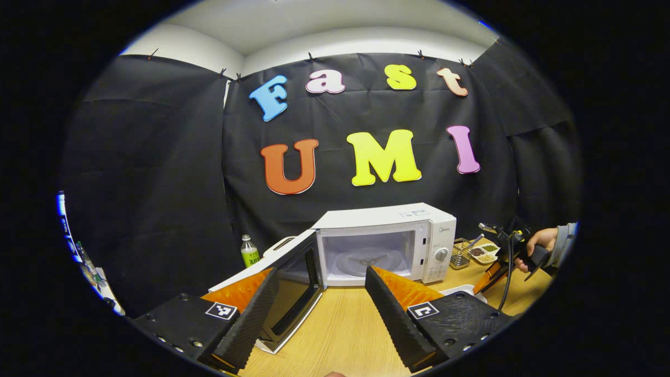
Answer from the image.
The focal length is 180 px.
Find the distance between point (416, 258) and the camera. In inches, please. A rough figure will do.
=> About 16 in.
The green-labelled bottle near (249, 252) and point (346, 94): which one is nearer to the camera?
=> The green-labelled bottle near (249, 252) is nearer the lens.
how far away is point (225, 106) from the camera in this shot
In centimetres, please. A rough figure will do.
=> Approximately 86 cm.
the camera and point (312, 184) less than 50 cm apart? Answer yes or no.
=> no
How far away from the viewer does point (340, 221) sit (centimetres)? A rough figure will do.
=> It's about 49 cm away.
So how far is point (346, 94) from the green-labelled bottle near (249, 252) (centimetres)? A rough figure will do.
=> Somewhere around 97 cm.
